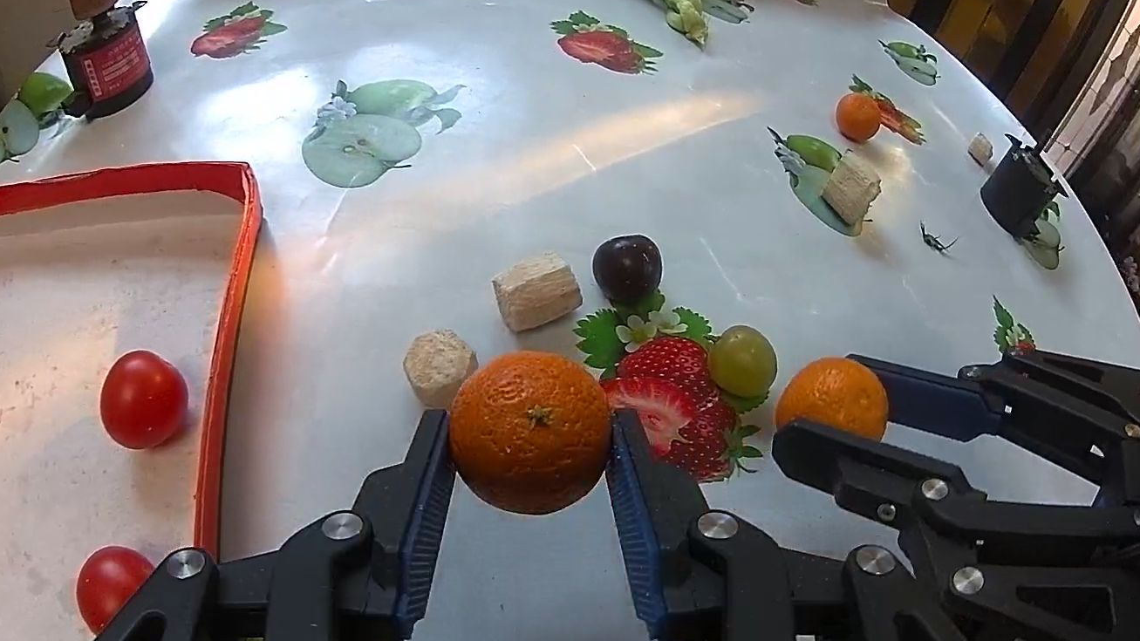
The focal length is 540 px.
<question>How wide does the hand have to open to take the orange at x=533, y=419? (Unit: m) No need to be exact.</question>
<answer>Just about 0.03 m.</answer>
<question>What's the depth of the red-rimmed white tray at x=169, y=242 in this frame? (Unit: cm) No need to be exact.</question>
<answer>Roughly 20 cm.</answer>
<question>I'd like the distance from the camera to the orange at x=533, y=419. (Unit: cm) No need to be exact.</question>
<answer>Approximately 10 cm.</answer>
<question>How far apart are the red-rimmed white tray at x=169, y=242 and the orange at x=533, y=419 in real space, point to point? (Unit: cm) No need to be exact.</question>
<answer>About 19 cm apart.</answer>
